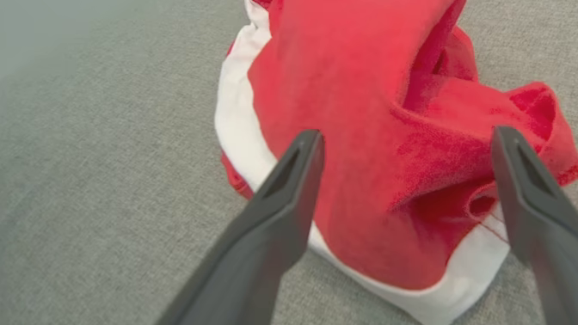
how far between the point at column 29, row 104 and the point at column 346, row 317
[centimeters] Number only.
Answer:
33.2
Check whether the distance from the camera to the point at column 10, row 86 is below 80 cm. Reply YES or NO.
Answer:
YES
How far off is the point at column 346, row 317 from whoever took this picture? [centimeters] Number only.
Answer:
15.5
